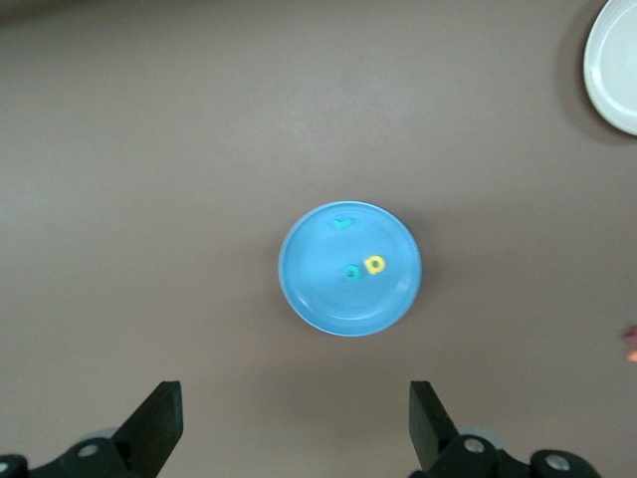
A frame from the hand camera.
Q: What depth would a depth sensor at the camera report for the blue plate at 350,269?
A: ~557 mm
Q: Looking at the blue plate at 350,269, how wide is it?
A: ~199 mm
